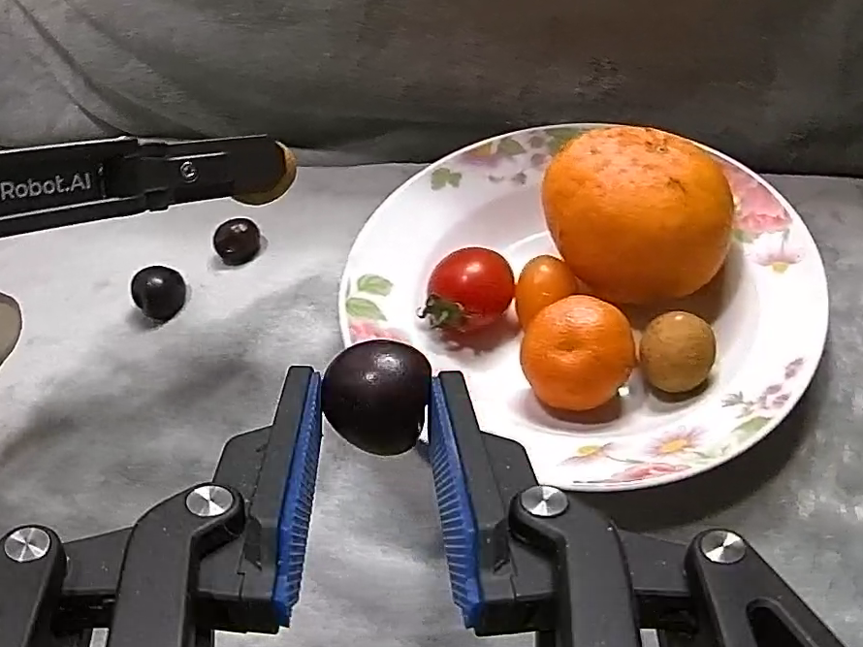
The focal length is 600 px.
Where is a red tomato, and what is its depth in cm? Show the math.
Position in the image: (472, 282)
Edges: (459, 332), (481, 247)
Size in the image = sqrt((481 - 459)^2 + (332 - 247)^2) = 88 px
Actual size ≈ 3.2 cm
Depth = focal length * actual size / size in the image = 600 * 3.2 / 88 = 21.8 cm
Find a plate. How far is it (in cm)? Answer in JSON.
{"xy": [763, 308], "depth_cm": 17.8}
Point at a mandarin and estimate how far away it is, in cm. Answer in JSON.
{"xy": [640, 204], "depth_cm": 18.1}
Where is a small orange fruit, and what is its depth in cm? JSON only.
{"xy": [575, 348], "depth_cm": 17.2}
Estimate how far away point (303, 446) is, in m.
0.10
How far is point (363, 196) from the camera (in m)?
0.32
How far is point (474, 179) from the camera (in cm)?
26.6
